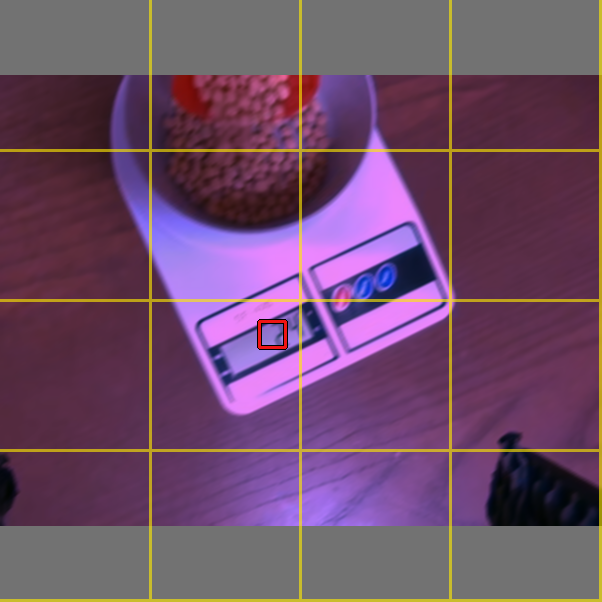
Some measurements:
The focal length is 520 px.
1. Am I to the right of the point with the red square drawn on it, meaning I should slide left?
No.
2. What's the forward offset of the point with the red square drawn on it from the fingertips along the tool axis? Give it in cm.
18.8 cm.
